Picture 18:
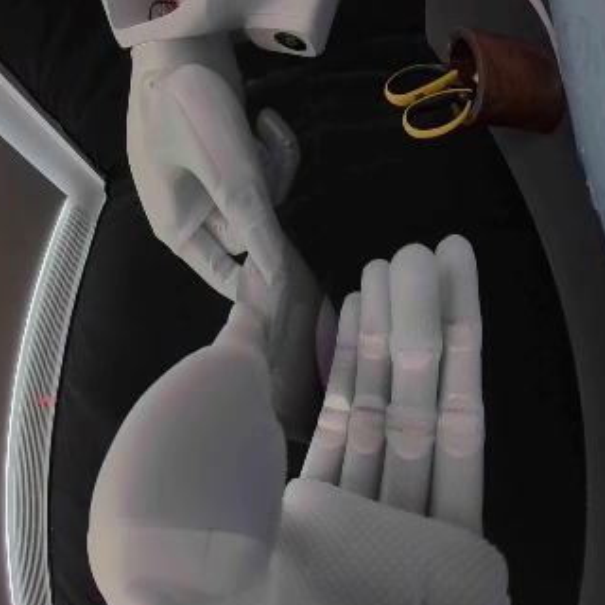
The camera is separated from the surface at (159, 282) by 0.83 m.
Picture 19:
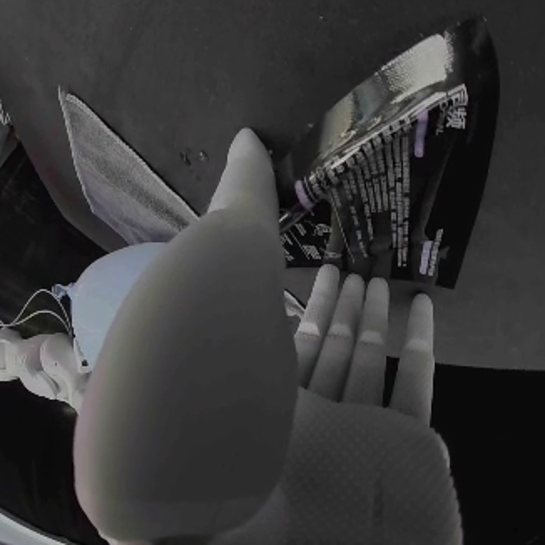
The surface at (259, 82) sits 0.09 m from the camera.
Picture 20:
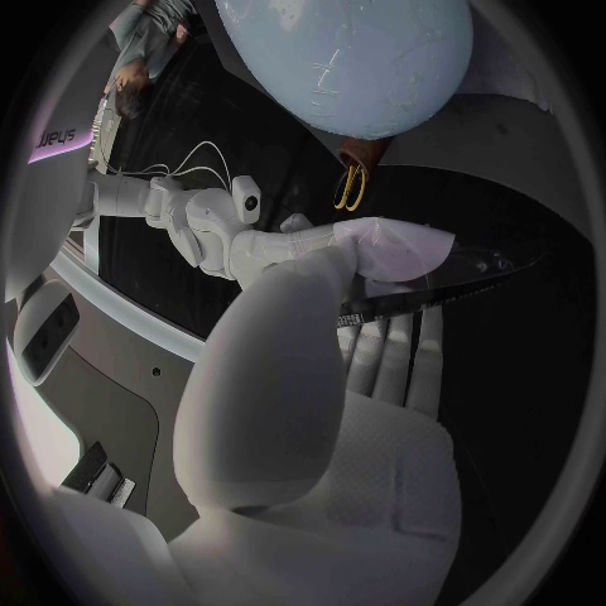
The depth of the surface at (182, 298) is 1.23 m.
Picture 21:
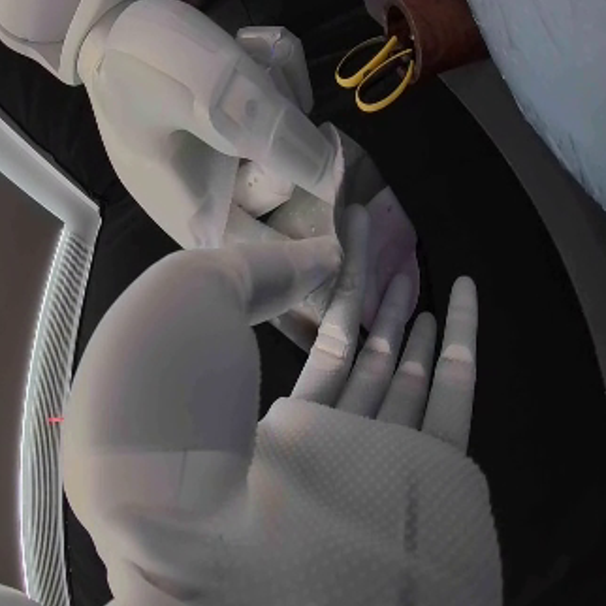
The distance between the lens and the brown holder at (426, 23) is 0.17 m.
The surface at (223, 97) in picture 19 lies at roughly 0.10 m from the camera.
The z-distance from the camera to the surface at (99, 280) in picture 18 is 0.97 m.
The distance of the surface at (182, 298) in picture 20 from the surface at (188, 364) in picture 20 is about 0.46 m.
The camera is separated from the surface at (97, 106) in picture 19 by 0.12 m.
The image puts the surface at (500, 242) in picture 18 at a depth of 0.56 m.
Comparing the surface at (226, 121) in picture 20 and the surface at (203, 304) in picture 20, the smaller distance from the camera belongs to the surface at (226, 121) in picture 20.
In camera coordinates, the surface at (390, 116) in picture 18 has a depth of 0.75 m.
